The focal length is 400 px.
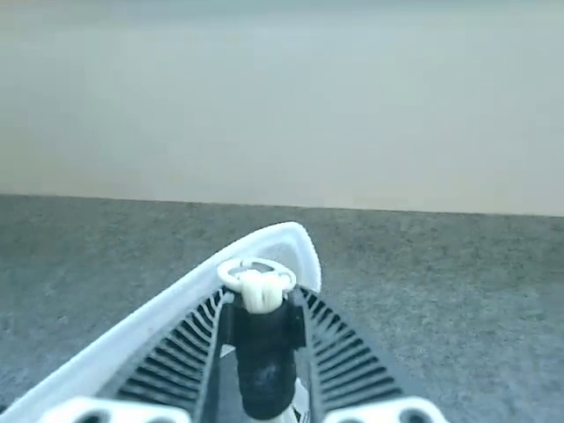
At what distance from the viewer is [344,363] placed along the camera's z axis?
0.292ft

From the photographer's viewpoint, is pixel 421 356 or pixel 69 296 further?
pixel 69 296

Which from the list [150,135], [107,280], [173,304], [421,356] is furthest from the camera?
[150,135]

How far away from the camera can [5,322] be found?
0.368 m

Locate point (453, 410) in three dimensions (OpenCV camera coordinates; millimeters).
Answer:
(103, 126, 254)

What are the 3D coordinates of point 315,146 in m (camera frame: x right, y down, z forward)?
(0.026, -0.071, 0.430)

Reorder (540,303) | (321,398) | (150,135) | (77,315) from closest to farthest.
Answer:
(321,398)
(540,303)
(77,315)
(150,135)

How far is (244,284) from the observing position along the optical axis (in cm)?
11.4

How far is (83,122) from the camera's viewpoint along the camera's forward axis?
0.473m

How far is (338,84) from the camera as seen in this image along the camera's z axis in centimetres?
38.8

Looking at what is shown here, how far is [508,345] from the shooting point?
11.37 inches

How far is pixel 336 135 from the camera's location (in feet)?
1.371

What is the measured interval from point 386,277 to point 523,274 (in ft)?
0.382

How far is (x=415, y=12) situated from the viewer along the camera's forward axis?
0.340 meters

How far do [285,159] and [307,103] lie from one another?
0.229 feet

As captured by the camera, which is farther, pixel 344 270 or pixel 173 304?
pixel 344 270

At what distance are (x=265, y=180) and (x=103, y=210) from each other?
226 millimetres

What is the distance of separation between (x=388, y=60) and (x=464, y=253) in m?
0.194

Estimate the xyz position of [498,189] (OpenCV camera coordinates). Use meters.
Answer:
(0.212, -0.023, 0.410)

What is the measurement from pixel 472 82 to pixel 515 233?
0.153 m

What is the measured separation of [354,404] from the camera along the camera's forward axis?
0.256 ft

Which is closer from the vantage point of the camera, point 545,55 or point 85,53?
point 545,55

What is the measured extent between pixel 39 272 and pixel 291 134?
0.307 meters
